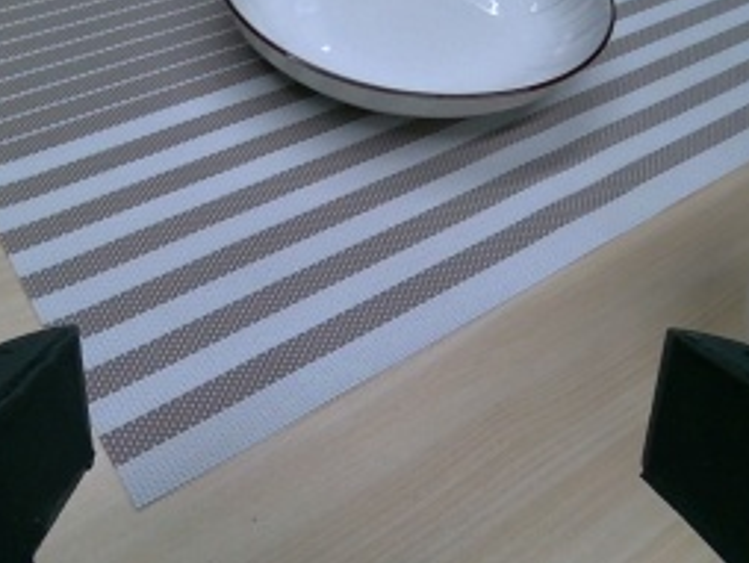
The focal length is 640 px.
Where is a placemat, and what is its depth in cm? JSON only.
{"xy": [263, 231], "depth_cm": 24.0}
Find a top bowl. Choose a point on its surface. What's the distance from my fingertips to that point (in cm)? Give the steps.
Where the fingertips would meet: at (363, 367), depth ~ 11.4 cm
Top bowl: at (417, 42), depth ~ 30.3 cm
Forward = object depth - fingertip depth = 30.3 - 11.4 = 18.9 cm
Right of the fingertips ~ 4.2 cm
Down from the fingertips ~ -14.1 cm
Total distance = sqrt(forward**2 + right**2 + down**2) = sqrt(18.9**2 + 4.2**2 + (-14.1)**2) = 24.0 cm
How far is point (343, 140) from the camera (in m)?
0.271
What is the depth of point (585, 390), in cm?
21.4
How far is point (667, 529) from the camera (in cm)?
19.0
